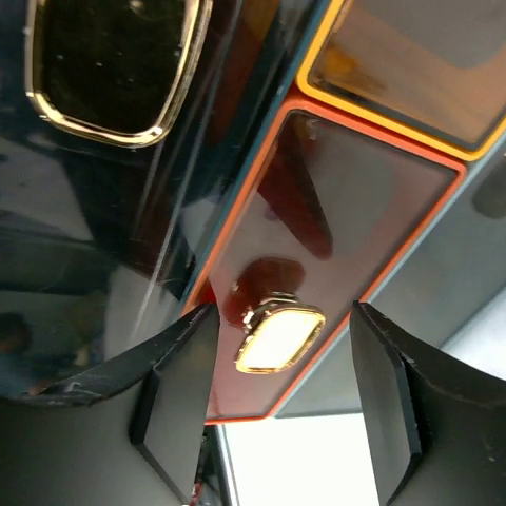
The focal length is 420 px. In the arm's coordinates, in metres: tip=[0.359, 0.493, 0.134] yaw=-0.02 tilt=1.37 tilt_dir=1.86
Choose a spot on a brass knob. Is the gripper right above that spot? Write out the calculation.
Brass knob: pixel (278, 335)
Going straight down, the gripper lands at: (283, 309)
Gap right in the image ≈ -0.010 m
Gap up in the image ≈ -0.008 m
Image right, in the arm's axes = (cos(yaw), sin(yaw)) = (cos(-0.02), sin(-0.02)) = (1.000, -0.020)
Image up, in the arm's axes = (-sin(yaw), cos(yaw)) = (0.020, 1.000)
Move = gap right * image right + gap up * image up = -0.010 * (1.000, -0.020) + (-0.008) * (0.020, 1.000) = (-0.010, -0.008) m
Target = tip + move = (0.359, 0.493) + (-0.010, -0.008) = (0.349, 0.485) m
Distance to move = sqrt((-0.010)^2 + (-0.008)^2) = 0.013 m
Lined up (within 0.02 m)? 0.013 < 0.02, so yes
